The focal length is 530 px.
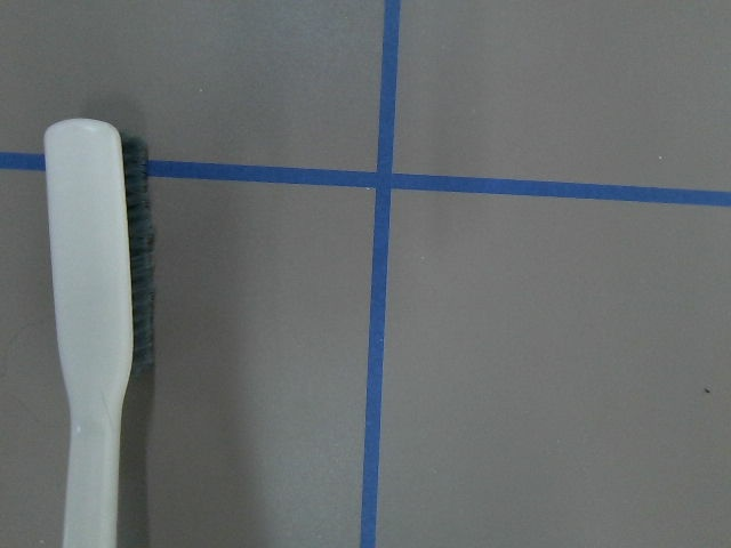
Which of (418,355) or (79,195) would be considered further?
(418,355)

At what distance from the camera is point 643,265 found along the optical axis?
0.357 meters

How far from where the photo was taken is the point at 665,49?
1.156 feet

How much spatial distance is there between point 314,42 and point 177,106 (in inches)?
3.69

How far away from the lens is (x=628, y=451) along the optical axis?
0.362 m

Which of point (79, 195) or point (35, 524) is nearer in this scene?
point (79, 195)

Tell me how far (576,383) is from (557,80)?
202mm

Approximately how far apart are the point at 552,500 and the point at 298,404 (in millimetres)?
184

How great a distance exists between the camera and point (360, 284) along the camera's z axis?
1.116 ft

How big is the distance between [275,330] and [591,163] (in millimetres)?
234

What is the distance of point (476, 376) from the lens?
13.76 inches

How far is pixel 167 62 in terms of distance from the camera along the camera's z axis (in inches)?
12.73

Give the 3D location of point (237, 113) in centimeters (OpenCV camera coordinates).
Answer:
(-8.1, -9.9, 32.8)

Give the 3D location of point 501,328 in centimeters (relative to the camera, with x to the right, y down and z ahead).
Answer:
(8.9, 3.7, 35.0)

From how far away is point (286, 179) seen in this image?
0.333 m

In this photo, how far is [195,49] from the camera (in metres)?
0.324

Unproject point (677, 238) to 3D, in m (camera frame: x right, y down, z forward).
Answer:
(0.211, -0.023, 0.359)

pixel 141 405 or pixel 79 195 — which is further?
pixel 141 405

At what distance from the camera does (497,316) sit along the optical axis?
0.349m

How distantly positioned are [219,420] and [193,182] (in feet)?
0.496

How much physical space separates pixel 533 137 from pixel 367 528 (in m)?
0.279
